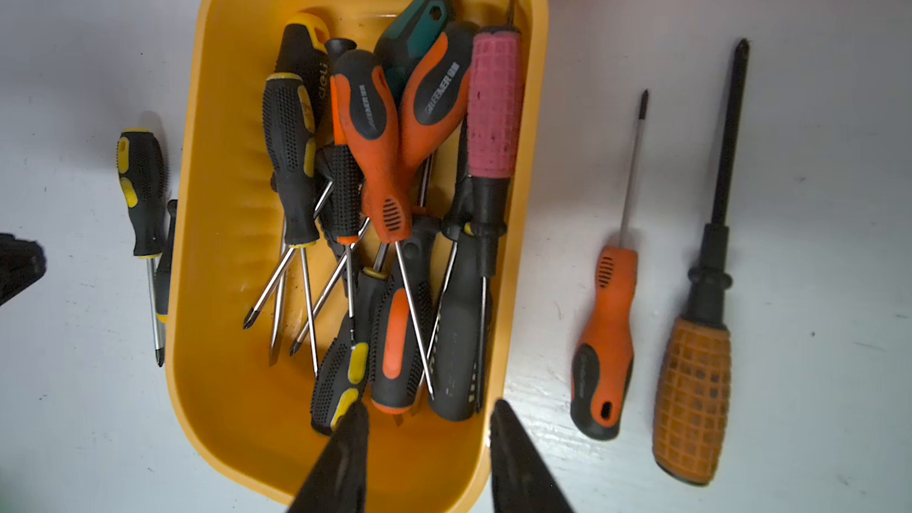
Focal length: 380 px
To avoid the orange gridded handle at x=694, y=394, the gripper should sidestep left.
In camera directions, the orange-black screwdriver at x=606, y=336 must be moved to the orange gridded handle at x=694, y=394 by 1.2 inches to the right, 0.8 inches down and 0.5 inches back.
